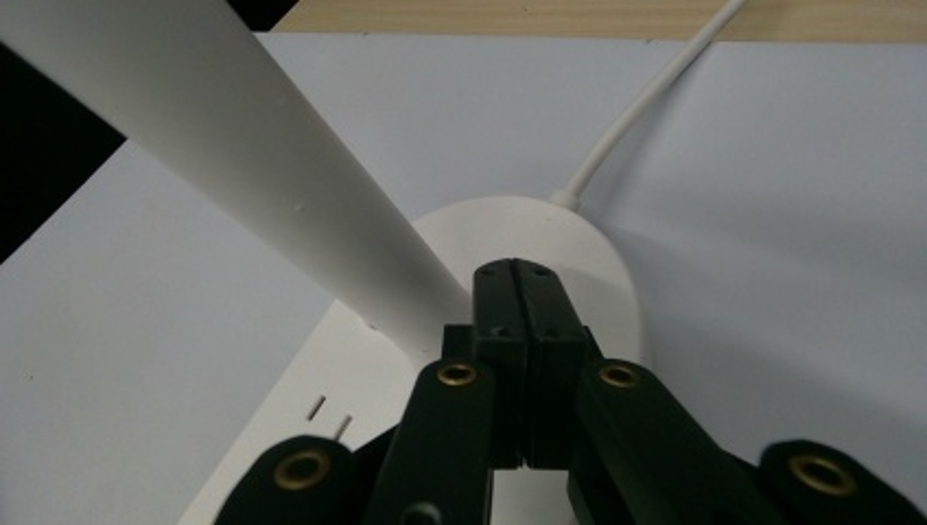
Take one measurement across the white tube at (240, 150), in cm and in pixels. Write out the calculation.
Real size ≈ 2.1 cm
Edge pixels: (208, 194), (292, 84)
Size in the image = √((292 − 208)² + (194 − 84)²) = 138 px
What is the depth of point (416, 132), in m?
0.243
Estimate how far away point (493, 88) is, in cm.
23.6
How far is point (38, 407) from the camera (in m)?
0.255
